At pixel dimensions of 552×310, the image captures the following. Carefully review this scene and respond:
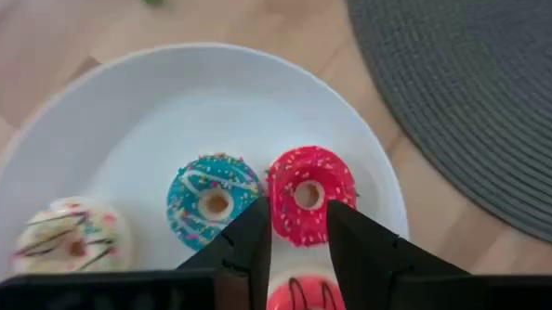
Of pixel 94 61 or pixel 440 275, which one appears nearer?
pixel 440 275

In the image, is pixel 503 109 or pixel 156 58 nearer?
pixel 156 58

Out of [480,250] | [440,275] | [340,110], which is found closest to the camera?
[440,275]

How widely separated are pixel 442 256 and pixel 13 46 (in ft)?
0.92

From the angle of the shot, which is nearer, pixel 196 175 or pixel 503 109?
pixel 196 175

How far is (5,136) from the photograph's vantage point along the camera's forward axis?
159mm

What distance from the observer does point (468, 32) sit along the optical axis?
0.692 ft

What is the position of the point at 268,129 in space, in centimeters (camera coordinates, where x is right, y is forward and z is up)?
(-0.4, 16.6, 1.4)

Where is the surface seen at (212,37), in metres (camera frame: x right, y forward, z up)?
(-0.039, 0.183, 0.071)

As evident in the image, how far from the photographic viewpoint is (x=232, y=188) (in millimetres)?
146

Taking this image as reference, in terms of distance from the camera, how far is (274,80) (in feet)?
0.52

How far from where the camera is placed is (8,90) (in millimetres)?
162

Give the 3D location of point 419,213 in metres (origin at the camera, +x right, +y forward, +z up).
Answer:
(0.090, 0.187, -0.036)

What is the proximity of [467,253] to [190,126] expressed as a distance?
187 mm

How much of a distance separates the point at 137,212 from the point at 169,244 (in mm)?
23

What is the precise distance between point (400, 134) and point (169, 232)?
5.83 inches

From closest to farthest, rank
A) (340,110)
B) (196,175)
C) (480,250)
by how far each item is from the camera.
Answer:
1. (196,175)
2. (340,110)
3. (480,250)

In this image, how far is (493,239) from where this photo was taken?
19.3cm

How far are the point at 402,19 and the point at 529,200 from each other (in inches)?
5.87

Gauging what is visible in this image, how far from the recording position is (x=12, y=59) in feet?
0.54

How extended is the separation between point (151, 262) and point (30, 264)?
0.167 feet

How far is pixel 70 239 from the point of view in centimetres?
13.7

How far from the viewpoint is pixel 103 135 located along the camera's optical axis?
0.15m
